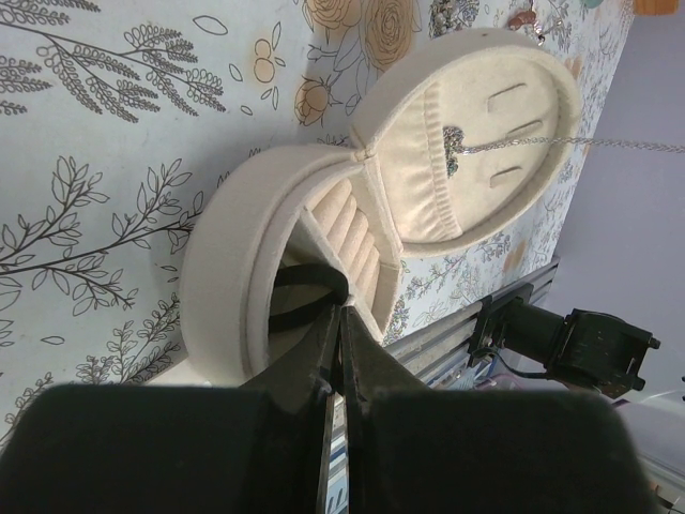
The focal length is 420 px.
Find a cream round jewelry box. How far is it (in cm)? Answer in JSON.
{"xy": [367, 206], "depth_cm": 16.7}
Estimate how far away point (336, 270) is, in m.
0.142
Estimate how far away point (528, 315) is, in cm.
49.2
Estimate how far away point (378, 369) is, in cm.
8.9
